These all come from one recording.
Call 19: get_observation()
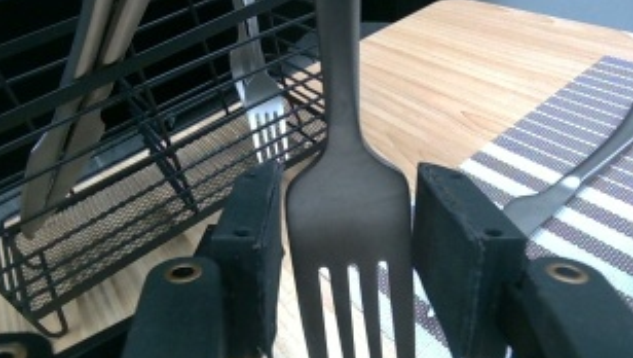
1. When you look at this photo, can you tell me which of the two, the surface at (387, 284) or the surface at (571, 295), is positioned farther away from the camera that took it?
The surface at (387, 284).
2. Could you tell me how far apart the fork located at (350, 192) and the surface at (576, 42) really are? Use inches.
15.1 in.
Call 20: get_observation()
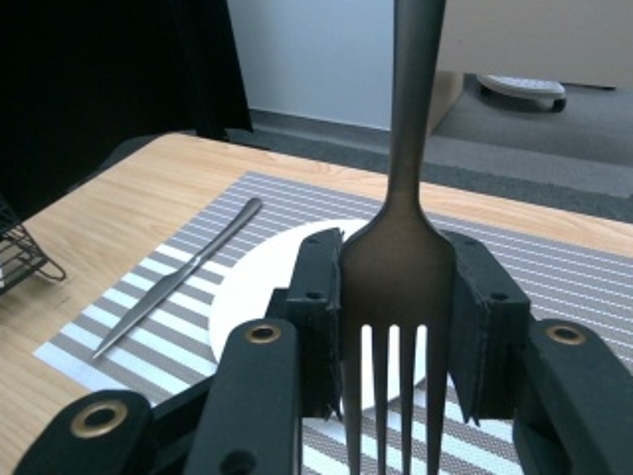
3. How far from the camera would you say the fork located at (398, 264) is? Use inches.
3.4 in.
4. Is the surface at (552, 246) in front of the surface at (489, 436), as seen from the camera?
No.
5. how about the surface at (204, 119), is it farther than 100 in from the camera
No.
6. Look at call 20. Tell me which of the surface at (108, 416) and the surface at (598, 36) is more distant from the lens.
The surface at (598, 36).
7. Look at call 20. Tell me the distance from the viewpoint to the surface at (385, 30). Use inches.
55.6 in.
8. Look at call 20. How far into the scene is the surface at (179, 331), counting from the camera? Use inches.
14.7 in.
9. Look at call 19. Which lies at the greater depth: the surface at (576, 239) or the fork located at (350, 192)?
The surface at (576, 239).
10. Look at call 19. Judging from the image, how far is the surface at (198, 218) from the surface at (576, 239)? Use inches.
7.9 in.
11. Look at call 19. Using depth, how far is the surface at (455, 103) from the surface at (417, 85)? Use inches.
1.7 in.
